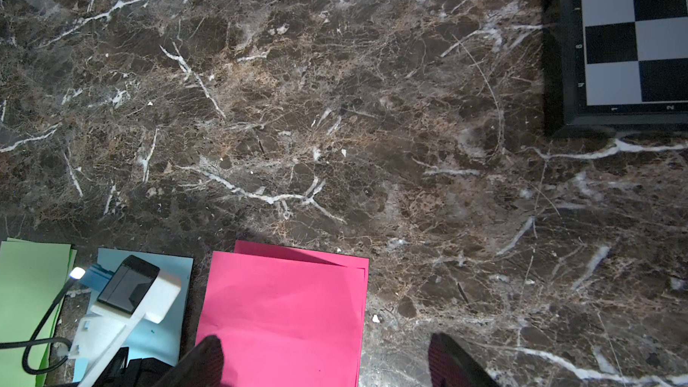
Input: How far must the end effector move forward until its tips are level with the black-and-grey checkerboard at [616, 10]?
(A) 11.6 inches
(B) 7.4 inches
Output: B
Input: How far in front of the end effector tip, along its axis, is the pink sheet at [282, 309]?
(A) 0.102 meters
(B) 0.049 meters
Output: A
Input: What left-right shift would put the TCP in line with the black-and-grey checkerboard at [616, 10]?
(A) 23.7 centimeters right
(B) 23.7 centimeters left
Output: A
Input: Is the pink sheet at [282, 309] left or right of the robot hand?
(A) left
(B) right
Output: A
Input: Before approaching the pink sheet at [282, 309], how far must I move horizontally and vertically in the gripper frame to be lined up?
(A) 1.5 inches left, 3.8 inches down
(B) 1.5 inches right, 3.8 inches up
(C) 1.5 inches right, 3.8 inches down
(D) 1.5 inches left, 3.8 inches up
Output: A
